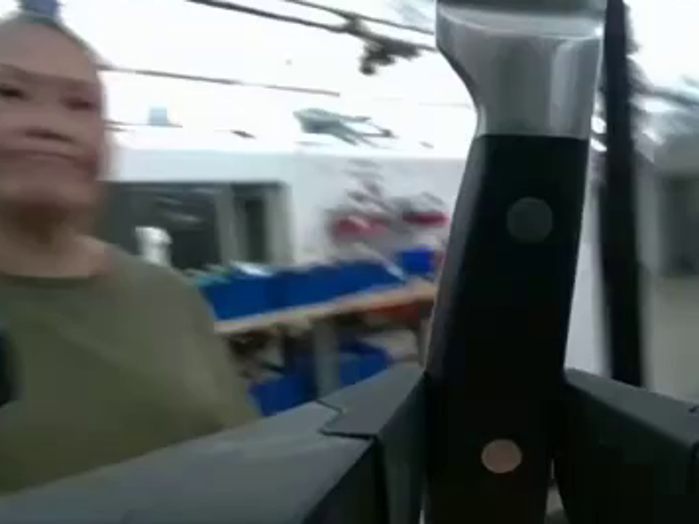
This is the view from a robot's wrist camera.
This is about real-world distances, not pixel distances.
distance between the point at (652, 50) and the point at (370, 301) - 8.1 feet.
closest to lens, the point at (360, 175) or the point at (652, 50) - The point at (652, 50).
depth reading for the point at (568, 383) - 0.3 feet.
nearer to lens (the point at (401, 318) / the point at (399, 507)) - The point at (399, 507).
